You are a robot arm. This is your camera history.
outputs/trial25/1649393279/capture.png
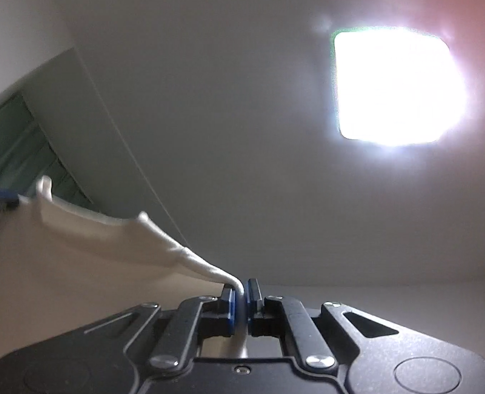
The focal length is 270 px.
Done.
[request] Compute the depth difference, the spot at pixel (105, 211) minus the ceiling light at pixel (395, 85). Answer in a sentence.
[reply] The extra depth of the spot at pixel (105, 211) over the ceiling light at pixel (395, 85) is 0.92 meters.
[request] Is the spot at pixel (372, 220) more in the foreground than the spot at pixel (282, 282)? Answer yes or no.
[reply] Yes
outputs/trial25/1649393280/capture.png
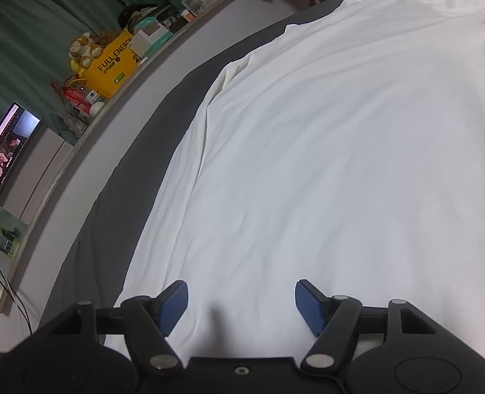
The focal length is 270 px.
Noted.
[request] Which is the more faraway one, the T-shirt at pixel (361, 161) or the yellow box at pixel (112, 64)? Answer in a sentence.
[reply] As for the T-shirt at pixel (361, 161) and the yellow box at pixel (112, 64), the farther away is the yellow box.
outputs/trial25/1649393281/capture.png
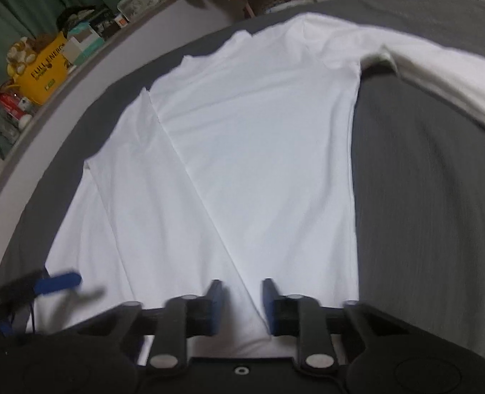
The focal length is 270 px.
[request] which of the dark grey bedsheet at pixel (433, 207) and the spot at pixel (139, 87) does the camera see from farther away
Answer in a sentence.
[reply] Looking at the dark grey bedsheet at pixel (433, 207) and the spot at pixel (139, 87), the one further back is the spot at pixel (139, 87).
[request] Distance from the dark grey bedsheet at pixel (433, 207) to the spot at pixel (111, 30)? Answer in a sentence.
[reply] Between the spot at pixel (111, 30) and the dark grey bedsheet at pixel (433, 207), the distance is 1.53 meters.
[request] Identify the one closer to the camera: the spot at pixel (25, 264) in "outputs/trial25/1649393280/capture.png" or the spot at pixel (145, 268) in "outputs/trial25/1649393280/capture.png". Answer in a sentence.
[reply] The nearer to the camera, of the spot at pixel (25, 264) in "outputs/trial25/1649393280/capture.png" and the spot at pixel (145, 268) in "outputs/trial25/1649393280/capture.png", is the spot at pixel (145, 268) in "outputs/trial25/1649393280/capture.png".
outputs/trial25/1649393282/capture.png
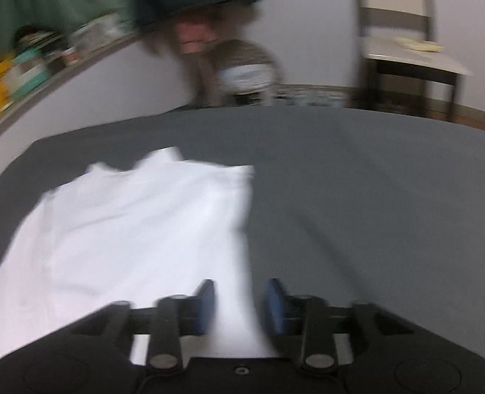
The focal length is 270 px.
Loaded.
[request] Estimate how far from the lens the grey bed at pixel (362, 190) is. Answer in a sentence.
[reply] The distance from the camera to the grey bed at pixel (362, 190) is 0.21 meters.
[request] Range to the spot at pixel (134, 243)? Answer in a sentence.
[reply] The estimated depth of the spot at pixel (134, 243) from the camera is 0.22 meters.
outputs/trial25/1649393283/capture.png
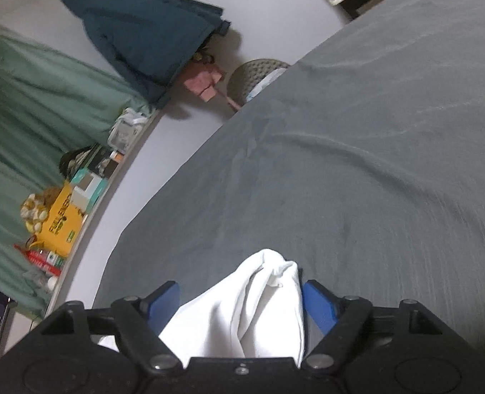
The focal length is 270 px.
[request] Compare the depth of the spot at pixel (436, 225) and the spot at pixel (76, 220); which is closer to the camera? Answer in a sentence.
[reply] Between the spot at pixel (436, 225) and the spot at pixel (76, 220), the one more in the foreground is the spot at pixel (436, 225).
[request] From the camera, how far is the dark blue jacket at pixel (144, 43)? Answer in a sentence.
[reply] The depth at the dark blue jacket at pixel (144, 43) is 1.01 meters.
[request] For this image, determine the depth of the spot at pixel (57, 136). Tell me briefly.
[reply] The spot at pixel (57, 136) sits 1.36 meters from the camera.
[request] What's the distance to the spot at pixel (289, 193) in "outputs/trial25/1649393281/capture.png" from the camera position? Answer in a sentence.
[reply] The picture puts the spot at pixel (289, 193) in "outputs/trial25/1649393281/capture.png" at a depth of 0.20 meters.
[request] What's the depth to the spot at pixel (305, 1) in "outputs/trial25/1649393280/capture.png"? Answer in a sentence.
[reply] The picture puts the spot at pixel (305, 1) in "outputs/trial25/1649393280/capture.png" at a depth of 1.21 meters.
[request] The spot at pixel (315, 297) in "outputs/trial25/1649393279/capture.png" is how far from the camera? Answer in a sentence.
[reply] From where the picture was taken, the spot at pixel (315, 297) in "outputs/trial25/1649393279/capture.png" is about 1.86 meters away.
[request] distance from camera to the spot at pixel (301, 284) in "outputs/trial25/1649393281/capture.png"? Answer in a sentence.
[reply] From the lens, the spot at pixel (301, 284) in "outputs/trial25/1649393281/capture.png" is about 0.15 meters away.
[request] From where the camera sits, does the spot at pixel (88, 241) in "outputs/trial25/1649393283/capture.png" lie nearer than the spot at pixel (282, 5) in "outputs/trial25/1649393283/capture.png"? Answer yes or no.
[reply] Yes
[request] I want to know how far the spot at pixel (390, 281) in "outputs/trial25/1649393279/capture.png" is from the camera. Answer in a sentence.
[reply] Seen from the camera, the spot at pixel (390, 281) in "outputs/trial25/1649393279/capture.png" lies at a depth of 1.75 meters.
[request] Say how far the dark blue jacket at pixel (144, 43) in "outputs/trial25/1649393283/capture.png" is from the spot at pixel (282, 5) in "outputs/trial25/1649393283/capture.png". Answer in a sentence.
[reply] From the dark blue jacket at pixel (144, 43) in "outputs/trial25/1649393283/capture.png" to the spot at pixel (282, 5) in "outputs/trial25/1649393283/capture.png" it is 0.71 meters.
